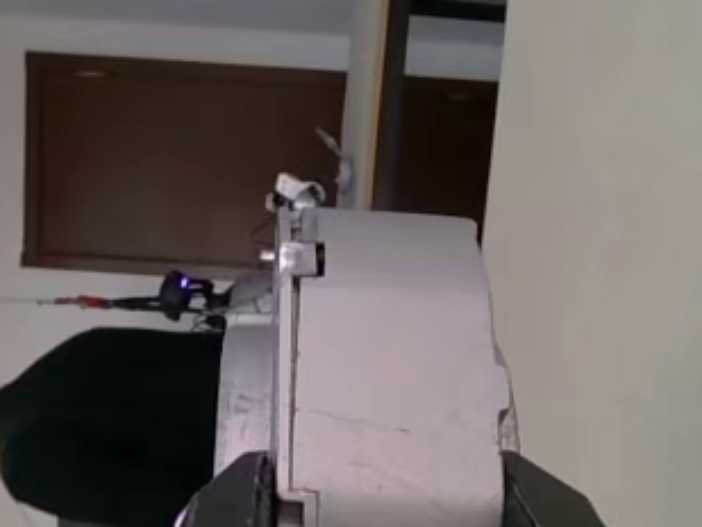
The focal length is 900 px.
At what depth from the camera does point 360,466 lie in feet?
0.289

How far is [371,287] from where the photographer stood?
0.330 ft

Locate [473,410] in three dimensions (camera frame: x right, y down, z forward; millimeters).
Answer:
(12, 15, 92)

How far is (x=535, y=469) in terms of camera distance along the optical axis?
0.294 feet

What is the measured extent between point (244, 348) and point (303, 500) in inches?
1.20

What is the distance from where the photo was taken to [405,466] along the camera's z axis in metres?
0.089

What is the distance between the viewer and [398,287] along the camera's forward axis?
10.1 centimetres

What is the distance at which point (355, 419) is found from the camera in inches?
3.57

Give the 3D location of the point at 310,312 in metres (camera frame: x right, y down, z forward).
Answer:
(-0.004, 0.005, 0.097)

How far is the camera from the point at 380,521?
3.40 inches

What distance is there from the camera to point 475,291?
0.101 m

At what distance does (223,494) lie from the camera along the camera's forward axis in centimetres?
8.1

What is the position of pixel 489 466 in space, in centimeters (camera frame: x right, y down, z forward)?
(1.4, 2.0, 8.9)
